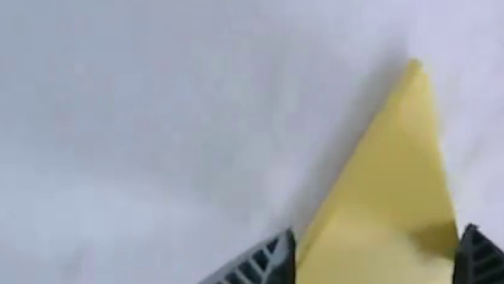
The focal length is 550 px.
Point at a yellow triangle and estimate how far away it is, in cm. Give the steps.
Pixel: (379, 242)
Edge pixels: (306, 231), (455, 231)
Size in the image = 455 − 306 = 149 px
Physical size ≈ 3.4 cm
Distance from the camera = focal length × physical size ÷ size in the image = 550 × 3.4 ÷ 149 = 12.6 cm
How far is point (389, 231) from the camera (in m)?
0.124
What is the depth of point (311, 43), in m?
0.122
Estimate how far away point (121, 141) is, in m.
0.126
